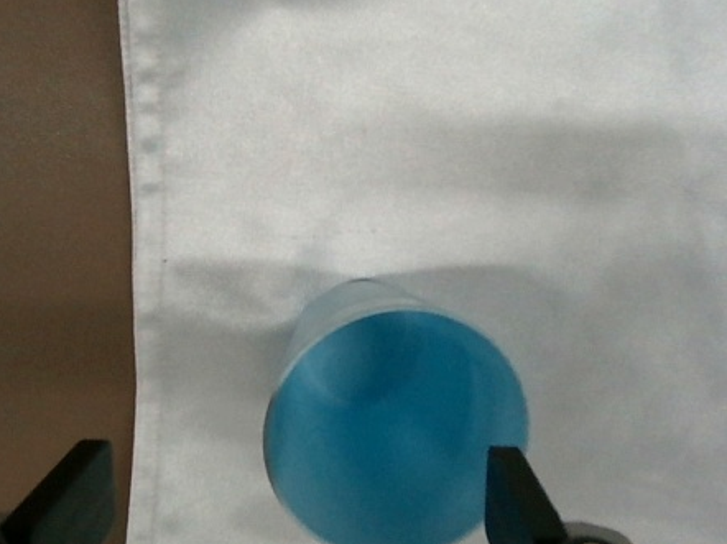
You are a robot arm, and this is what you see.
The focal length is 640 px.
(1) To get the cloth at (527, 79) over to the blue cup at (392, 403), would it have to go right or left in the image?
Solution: Left
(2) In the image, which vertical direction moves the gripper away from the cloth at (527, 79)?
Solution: Down
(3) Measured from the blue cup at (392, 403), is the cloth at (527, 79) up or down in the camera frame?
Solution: Up
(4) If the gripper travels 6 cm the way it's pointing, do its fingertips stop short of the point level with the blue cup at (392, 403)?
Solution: Yes
